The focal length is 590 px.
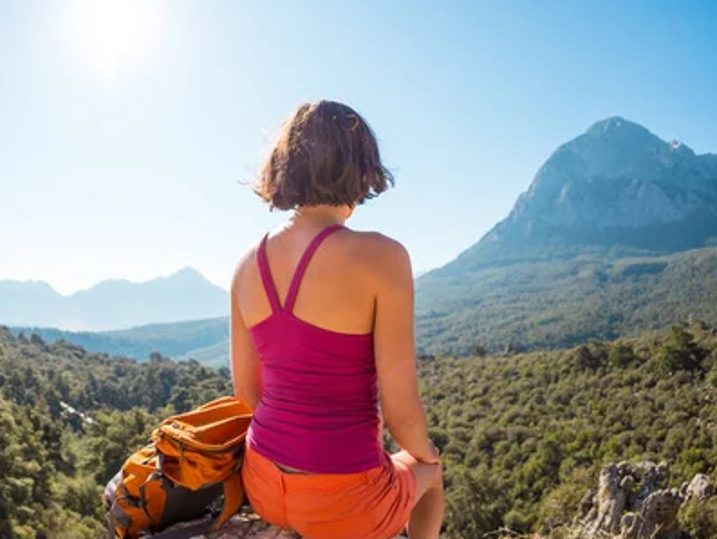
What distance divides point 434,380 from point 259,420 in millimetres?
51616

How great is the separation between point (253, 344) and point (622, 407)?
37.8 metres

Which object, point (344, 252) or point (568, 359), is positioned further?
point (568, 359)

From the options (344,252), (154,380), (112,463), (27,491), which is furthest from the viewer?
(154,380)

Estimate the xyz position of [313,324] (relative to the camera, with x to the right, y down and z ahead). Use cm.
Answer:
(-17, 21, 223)

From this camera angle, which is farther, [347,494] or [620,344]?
[620,344]

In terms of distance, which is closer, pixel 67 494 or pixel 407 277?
pixel 407 277

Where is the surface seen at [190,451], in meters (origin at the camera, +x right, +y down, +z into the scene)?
(-0.70, 0.76, 2.43)

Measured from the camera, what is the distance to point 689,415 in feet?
107

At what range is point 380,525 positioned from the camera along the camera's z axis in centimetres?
241

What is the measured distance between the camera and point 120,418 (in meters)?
32.3

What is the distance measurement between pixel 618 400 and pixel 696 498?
16.5m

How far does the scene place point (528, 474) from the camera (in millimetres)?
31921

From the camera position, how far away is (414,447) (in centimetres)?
256

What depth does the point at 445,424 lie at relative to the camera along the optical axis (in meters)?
40.8

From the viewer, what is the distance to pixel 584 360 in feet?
146

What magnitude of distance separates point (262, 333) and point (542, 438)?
115ft

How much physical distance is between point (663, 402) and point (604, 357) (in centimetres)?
1042

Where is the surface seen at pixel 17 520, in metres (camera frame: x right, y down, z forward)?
(-14.51, 10.62, 24.31)

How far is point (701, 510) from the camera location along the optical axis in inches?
782

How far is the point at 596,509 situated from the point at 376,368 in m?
21.7

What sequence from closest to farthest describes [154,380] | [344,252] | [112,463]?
[344,252] < [112,463] < [154,380]

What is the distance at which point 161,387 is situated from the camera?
73.0 meters
